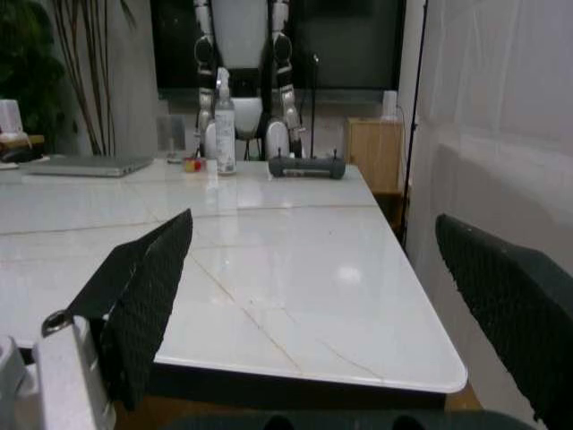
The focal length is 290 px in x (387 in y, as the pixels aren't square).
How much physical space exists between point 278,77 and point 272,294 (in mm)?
872

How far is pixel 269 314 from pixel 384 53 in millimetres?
2213

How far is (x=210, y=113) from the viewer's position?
1.144 metres

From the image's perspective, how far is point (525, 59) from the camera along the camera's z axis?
35.96 inches

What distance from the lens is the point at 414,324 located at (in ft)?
0.987

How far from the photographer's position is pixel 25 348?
26.0cm

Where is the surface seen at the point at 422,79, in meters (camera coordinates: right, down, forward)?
(0.891, -0.642, 1.852)

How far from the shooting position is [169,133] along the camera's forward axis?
214.2 cm

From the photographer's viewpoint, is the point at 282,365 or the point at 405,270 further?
the point at 405,270

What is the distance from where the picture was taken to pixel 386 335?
288mm

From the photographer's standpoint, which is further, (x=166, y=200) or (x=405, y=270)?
(x=166, y=200)

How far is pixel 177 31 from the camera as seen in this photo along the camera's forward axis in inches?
91.66

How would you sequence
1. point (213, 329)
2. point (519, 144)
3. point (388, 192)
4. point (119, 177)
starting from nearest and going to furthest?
point (213, 329) → point (119, 177) → point (519, 144) → point (388, 192)

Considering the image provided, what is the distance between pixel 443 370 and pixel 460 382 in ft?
0.046

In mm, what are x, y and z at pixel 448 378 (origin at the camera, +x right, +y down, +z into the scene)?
(141, 106, 244)

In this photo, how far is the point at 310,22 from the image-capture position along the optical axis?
2194 millimetres

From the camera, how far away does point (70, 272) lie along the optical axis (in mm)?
380

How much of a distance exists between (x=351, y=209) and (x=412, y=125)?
1668 millimetres

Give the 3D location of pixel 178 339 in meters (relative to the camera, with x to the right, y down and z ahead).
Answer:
(-0.102, 0.092, 0.279)

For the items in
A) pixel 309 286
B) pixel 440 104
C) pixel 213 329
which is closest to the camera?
pixel 213 329

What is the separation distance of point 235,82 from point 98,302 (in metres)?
1.084

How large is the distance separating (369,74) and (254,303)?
217.3 centimetres

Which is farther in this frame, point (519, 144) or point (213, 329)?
point (519, 144)
